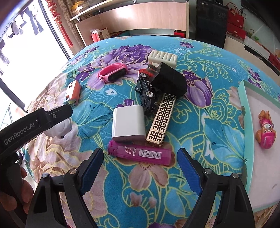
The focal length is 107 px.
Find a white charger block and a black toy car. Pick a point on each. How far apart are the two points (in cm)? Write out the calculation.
White charger block: at (128, 122), depth ~ 12.9 cm
Black toy car: at (147, 93), depth ~ 13.7 cm
Offset in the image plane ~ 4.5 cm
Depth offset = 13.7 - 12.9 = 0.8 cm
Straight-line distance = sqrt(offset in the image plane**2 + depth offset**2) = sqrt(4.5**2 + 0.8**2) = 4.6 cm
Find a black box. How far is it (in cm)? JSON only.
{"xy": [168, 78], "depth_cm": 13.7}
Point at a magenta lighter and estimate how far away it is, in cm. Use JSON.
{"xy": [140, 154], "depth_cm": 12.4}
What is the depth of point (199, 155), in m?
0.117
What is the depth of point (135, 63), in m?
0.232
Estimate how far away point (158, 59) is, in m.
0.159
